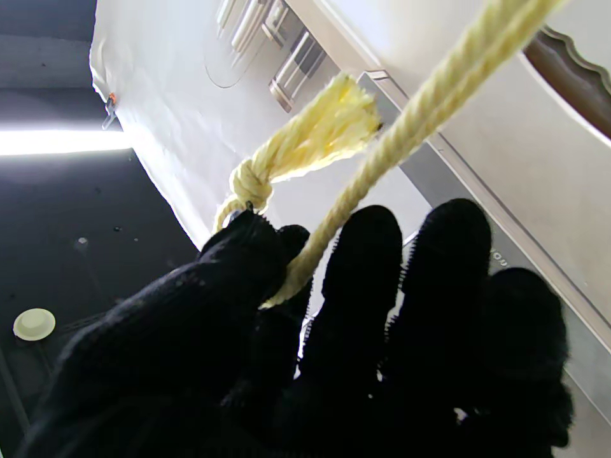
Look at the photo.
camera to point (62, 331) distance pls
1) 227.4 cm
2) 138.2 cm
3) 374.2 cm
2
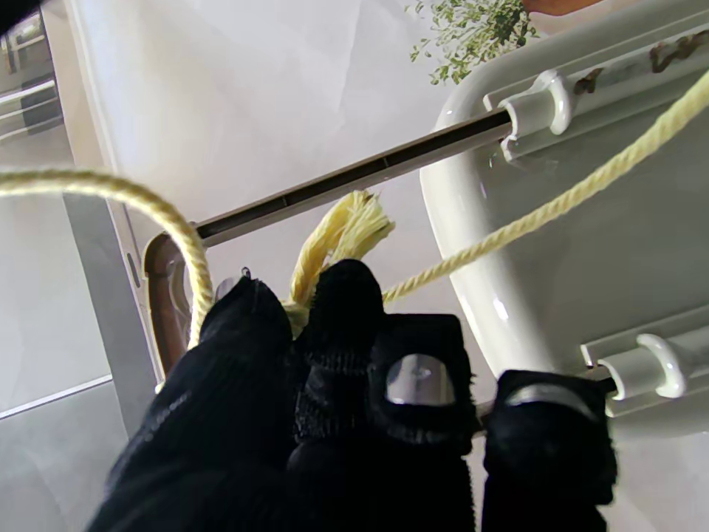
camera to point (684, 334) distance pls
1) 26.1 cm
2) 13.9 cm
2
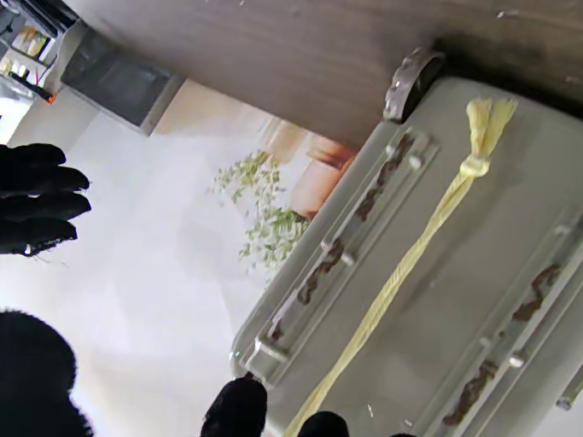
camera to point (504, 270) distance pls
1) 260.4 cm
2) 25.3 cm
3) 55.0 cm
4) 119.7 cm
2
